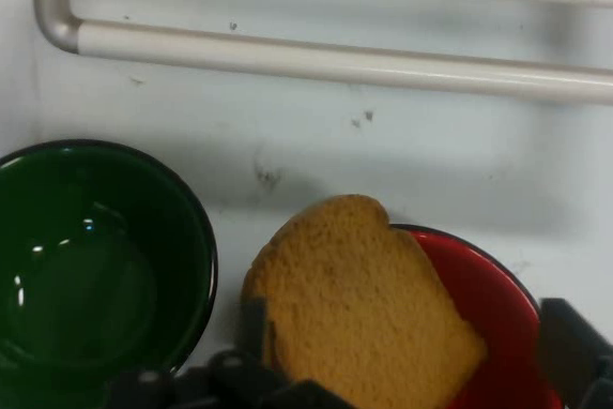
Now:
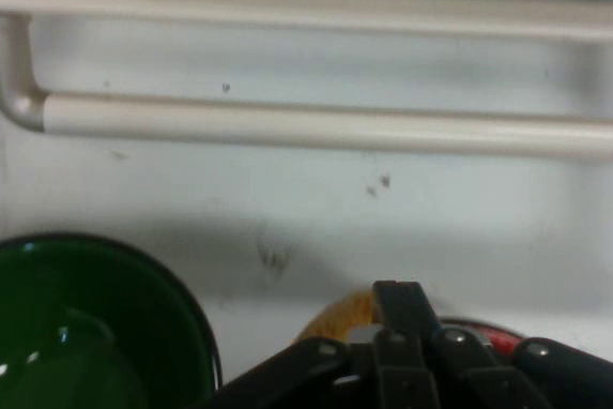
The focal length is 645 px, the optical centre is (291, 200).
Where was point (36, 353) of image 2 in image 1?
[68, 240]
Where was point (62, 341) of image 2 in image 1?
[88, 229]
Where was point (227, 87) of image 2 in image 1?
[234, 25]
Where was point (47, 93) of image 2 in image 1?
[81, 21]
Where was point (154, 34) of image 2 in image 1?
out of view
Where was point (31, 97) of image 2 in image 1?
[68, 24]
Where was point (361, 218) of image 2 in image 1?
[344, 146]
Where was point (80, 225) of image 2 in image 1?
[104, 138]
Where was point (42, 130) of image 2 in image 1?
[76, 52]
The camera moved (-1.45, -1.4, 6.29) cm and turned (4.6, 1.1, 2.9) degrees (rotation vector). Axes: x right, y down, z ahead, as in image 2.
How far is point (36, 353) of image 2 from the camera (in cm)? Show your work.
Same point in image 1: (68, 240)
Lens distortion: small
Without the rotation = (68, 240) rotated by (-4.6, -1.1, -2.9) degrees = (56, 305)
Shift in y = 305 - 353 = -48 px
Pixels from centre = 305 - 200 = 105 px
Depth = (focal length × move down - pixels from centre × move ahead) / shift = (645 × (-1.4) - 105 × 6.29) / (-48) = (-903 - 660.45) / (-48) = -1563.45 / (-48) = 32.6 cm
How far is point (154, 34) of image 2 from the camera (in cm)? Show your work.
Same point in image 1: out of view, so can't triangulate
Depth ≈ 44.3 cm
